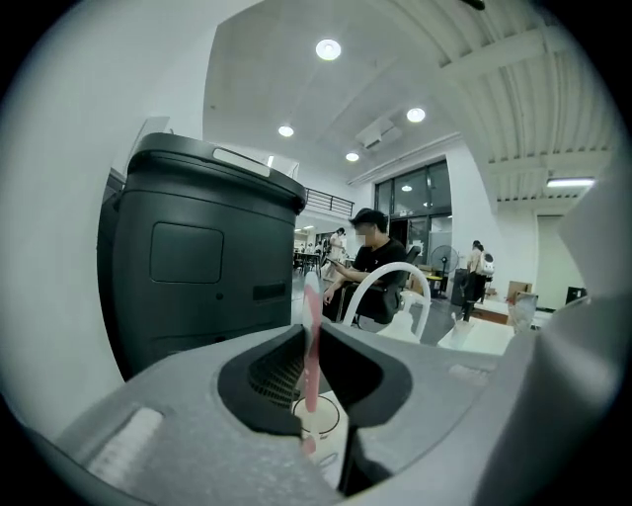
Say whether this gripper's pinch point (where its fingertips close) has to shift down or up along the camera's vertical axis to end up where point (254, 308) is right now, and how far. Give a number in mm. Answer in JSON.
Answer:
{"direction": "down", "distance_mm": 108}

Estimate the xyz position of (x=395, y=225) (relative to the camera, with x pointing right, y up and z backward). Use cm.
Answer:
(316.9, 96.5, -527.2)

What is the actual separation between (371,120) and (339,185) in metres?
3.26

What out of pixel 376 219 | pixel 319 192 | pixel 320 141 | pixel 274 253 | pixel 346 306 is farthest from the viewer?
pixel 319 192

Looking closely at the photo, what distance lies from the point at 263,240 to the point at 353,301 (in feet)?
0.92

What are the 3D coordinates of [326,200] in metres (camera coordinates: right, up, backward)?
(0.589, 2.252, -6.395)

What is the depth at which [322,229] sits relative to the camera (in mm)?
6581

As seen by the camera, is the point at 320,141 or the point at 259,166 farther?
the point at 320,141

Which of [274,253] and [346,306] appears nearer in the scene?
[274,253]

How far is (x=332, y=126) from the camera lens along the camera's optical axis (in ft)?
13.02

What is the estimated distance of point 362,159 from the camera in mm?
5426

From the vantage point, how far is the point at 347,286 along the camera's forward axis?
3.883 feet

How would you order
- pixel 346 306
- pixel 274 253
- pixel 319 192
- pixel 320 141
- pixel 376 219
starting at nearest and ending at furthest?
pixel 274 253 → pixel 376 219 → pixel 346 306 → pixel 320 141 → pixel 319 192

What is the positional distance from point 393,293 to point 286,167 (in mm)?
6063

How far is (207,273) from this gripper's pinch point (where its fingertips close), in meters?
0.31

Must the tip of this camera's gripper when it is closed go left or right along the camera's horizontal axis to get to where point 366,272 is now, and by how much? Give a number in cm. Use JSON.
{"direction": "right", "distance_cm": 40.3}

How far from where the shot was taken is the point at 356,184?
6696mm

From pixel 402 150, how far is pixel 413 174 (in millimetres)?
997

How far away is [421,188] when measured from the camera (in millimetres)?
4363

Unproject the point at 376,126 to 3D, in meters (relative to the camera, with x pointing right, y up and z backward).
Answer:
(1.997, 3.922, -3.656)

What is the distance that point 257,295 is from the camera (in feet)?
1.28

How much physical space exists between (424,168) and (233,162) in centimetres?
634.9

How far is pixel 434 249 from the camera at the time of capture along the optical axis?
3.92 metres

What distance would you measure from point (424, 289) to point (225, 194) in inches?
19.79

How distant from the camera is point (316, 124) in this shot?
391.2cm

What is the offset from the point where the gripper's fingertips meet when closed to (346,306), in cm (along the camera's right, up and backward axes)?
(27.1, -42.0, -108.9)

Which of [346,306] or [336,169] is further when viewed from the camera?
[336,169]
